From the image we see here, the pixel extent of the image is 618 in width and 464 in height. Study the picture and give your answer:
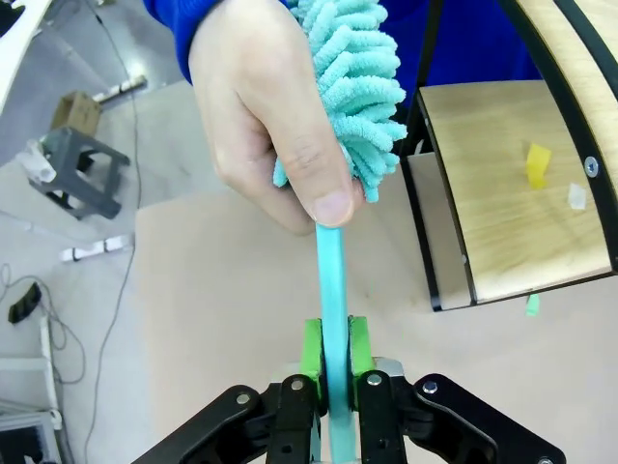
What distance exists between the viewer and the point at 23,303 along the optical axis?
57.11 inches

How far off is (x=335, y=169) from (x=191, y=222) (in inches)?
15.54

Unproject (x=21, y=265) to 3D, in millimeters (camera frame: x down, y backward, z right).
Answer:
(159, -1561, -1731)

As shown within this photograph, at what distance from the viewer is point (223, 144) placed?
136mm

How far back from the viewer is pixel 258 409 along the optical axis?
3.91 inches

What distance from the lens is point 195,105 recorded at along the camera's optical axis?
163.8 centimetres

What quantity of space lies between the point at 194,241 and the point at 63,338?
1536 mm

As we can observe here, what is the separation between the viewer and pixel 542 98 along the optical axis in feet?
0.919

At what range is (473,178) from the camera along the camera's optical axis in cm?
27.1

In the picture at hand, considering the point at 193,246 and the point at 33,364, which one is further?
the point at 33,364

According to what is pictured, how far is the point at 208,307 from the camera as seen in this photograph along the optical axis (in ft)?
1.449

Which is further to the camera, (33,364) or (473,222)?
(33,364)

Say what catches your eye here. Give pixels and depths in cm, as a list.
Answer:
- teal duster (353, 86): 12.4 cm

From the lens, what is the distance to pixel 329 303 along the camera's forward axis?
12.6cm

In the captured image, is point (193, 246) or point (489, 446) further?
point (193, 246)

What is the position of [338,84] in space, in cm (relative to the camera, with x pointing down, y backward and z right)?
(-5.8, -12.5, 1.0)

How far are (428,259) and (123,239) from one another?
1.466 m

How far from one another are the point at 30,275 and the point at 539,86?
7.424ft
